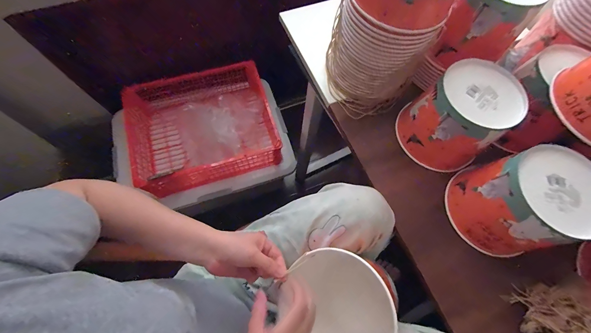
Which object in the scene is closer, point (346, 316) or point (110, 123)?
point (346, 316)

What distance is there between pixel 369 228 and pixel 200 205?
0.655 m

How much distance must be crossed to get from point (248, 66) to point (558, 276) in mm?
1010

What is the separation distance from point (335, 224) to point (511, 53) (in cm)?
59.0

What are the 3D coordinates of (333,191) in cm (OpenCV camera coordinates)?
(6.6, 4.3, 43.4)

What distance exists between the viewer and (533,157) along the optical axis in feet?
1.197

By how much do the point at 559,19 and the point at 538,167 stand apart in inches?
12.66

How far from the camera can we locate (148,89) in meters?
0.890

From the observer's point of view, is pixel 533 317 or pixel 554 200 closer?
pixel 554 200

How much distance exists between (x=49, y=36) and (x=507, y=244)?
103.2 cm

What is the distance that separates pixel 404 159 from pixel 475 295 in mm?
258

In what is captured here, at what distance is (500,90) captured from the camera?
15.74 inches

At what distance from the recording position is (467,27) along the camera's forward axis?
430 mm

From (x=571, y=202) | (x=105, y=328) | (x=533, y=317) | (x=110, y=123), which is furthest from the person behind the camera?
(x=110, y=123)

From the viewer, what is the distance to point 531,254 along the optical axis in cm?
43.8

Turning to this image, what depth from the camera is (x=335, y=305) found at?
1.517ft

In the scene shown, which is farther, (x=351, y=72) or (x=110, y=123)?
(x=110, y=123)

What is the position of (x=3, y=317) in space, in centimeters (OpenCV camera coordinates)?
(-18.9, 9.8, 16.2)

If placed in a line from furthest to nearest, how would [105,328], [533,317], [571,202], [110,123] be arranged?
[110,123] → [533,317] → [571,202] → [105,328]

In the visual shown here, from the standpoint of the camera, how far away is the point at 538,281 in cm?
41.9

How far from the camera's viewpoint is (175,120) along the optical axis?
3.143 ft

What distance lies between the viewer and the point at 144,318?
0.227 meters

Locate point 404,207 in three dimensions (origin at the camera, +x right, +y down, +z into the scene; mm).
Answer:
(209, 78, 483)
